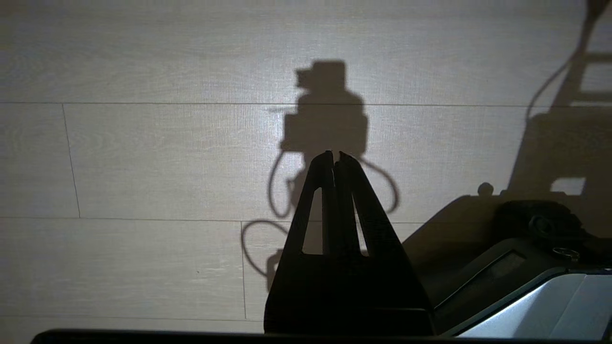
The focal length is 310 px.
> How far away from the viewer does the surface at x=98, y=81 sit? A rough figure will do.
~50 cm
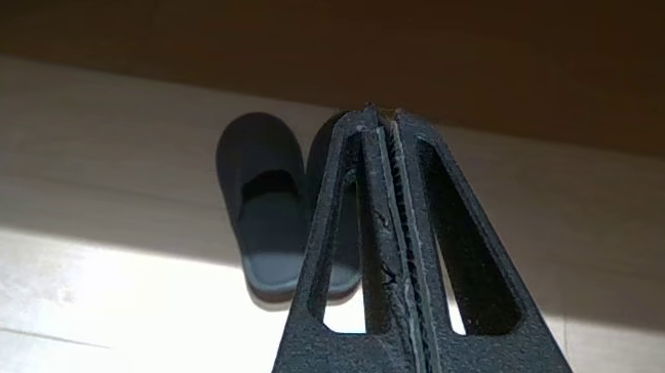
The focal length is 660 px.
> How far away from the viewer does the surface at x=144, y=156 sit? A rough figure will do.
~86 cm
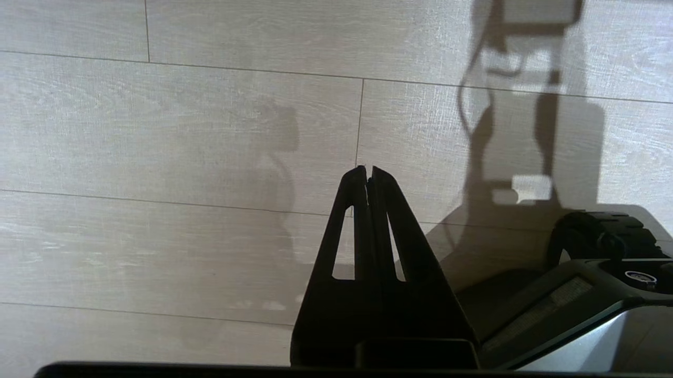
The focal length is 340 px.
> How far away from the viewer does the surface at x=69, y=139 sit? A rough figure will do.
~49 cm
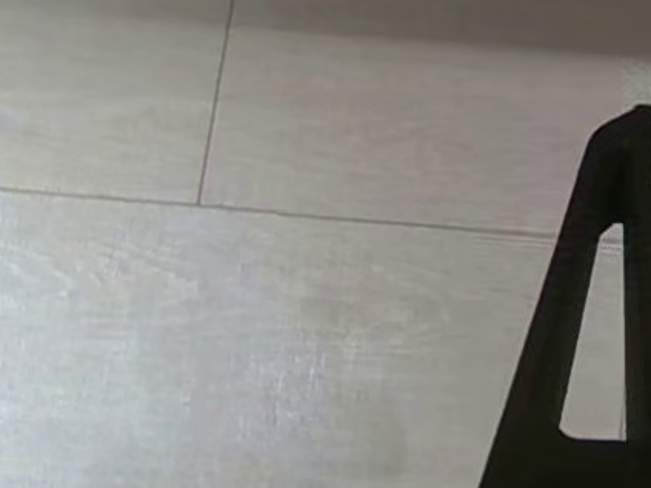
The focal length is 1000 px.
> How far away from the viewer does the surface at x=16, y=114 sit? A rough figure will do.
~75 cm
